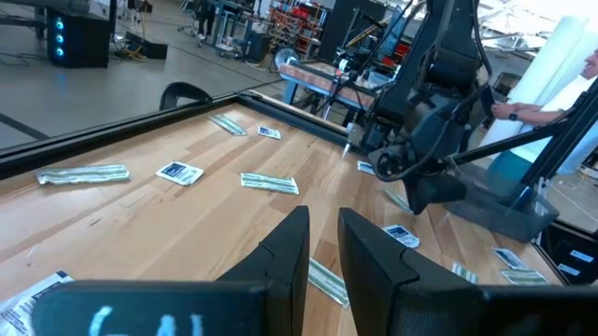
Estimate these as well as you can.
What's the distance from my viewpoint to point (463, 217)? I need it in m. Point (463, 217) sits about 0.618 m away.
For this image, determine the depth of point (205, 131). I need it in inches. Depth: 22.5 in.
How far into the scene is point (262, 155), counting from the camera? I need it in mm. About 562 mm.
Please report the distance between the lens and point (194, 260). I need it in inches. Estimated at 11.7 in.
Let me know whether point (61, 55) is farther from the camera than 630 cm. No
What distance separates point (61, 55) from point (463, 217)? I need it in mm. Somewhere around 4065 mm.
